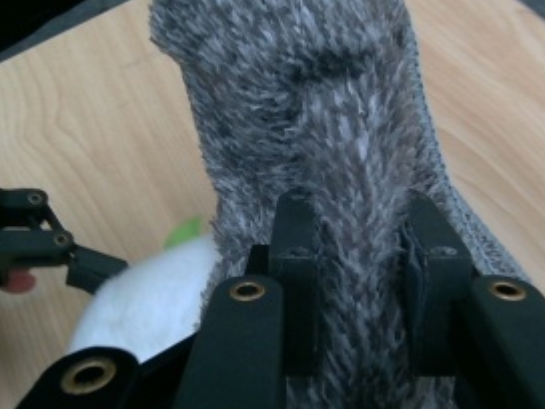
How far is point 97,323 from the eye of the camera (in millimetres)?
170

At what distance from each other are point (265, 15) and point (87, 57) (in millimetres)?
324

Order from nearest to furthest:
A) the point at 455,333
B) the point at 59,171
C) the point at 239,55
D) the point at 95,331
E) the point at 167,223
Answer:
the point at 455,333 → the point at 239,55 → the point at 95,331 → the point at 167,223 → the point at 59,171

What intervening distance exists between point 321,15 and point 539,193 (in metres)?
0.231

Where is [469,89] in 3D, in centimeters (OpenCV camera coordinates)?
(14.1, -8.2, 29.6)

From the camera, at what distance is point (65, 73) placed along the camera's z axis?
1.199 ft

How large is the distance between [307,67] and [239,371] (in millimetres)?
63

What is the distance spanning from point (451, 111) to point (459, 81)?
2.8 centimetres

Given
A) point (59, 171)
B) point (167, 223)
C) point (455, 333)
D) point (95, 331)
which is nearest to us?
point (455, 333)

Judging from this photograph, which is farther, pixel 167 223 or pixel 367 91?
pixel 167 223

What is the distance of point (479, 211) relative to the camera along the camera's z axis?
25.8cm

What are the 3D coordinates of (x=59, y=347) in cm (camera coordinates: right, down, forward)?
(-12.5, 8.4, 27.1)

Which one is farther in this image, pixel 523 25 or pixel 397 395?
pixel 523 25

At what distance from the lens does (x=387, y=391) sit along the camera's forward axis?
0.084 m

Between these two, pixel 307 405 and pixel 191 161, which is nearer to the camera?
pixel 307 405

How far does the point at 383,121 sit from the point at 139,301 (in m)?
0.116

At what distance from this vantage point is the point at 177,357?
0.071 m

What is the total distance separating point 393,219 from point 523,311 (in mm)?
30

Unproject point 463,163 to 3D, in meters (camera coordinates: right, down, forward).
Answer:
(0.125, -0.027, 0.273)

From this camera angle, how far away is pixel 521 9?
318mm

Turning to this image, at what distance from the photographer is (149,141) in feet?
1.058

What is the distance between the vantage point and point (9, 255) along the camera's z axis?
0.601 ft

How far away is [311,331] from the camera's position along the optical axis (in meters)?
0.078
